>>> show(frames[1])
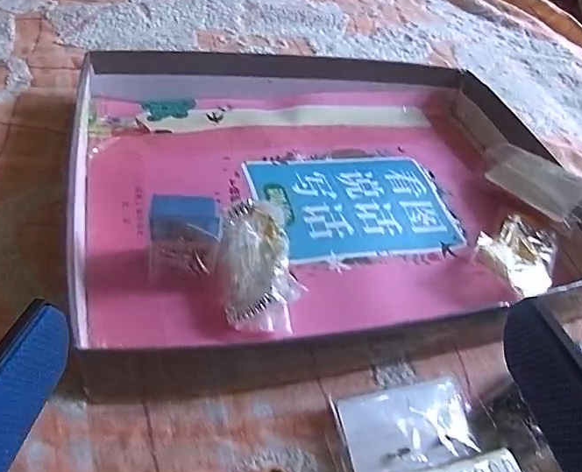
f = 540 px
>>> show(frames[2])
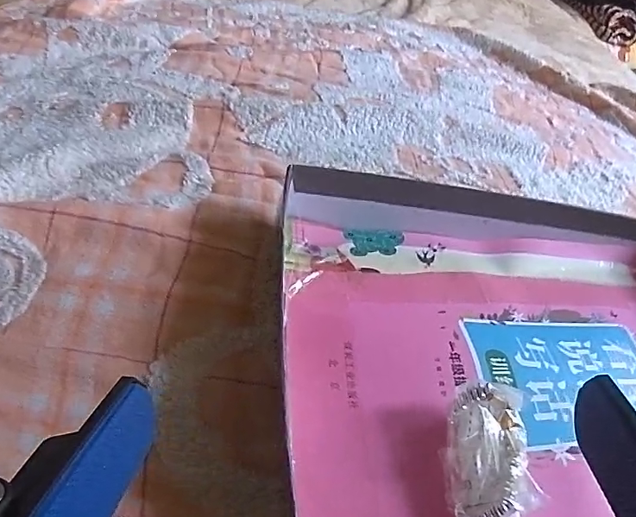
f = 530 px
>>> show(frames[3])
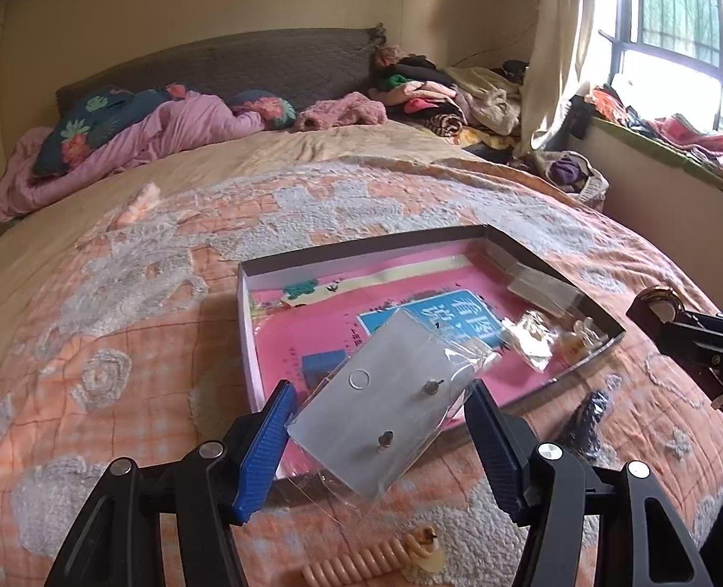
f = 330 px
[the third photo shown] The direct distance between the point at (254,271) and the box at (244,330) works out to 0.094 metres.
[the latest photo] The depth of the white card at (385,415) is 0.105 metres.
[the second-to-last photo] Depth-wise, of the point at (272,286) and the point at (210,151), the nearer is the point at (272,286).
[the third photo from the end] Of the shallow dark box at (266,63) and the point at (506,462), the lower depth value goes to the point at (506,462).
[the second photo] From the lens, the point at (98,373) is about 0.214 metres away.
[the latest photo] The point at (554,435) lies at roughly 0.195 metres from the camera.
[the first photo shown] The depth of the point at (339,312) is 0.263 metres.
